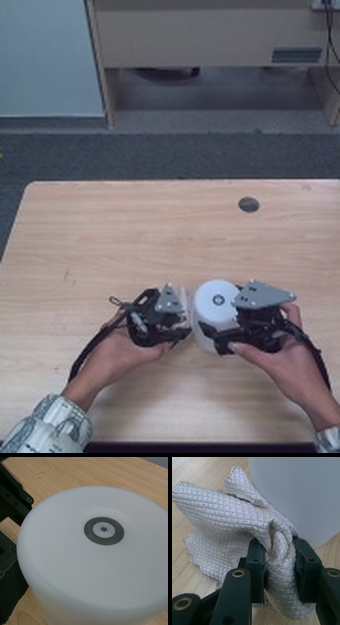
1. which is nearer, pixel column 331, row 556 or the bunched grey cloth near column 229, row 523
The bunched grey cloth near column 229, row 523.
2. which is nearer, pixel column 195, row 581 or pixel column 181, row 475
Pixel column 195, row 581.
3. which is nearer, pixel column 219, row 481 or pixel column 304, row 594
Pixel column 304, row 594.
4. how far away is pixel column 227, row 511 from the camera in this shot
8.3 cm.
5. How far does pixel column 260, row 527 lie from the point of view of this shot?
7.7 cm.
6. Could you tell me how far apart pixel column 331, row 556 and the bunched grey cloth near column 229, row 523 really are?
9.6 cm.
7. What is the Euclidean distance between pixel column 195, row 581 and pixel column 304, row 594?
9.5 cm.
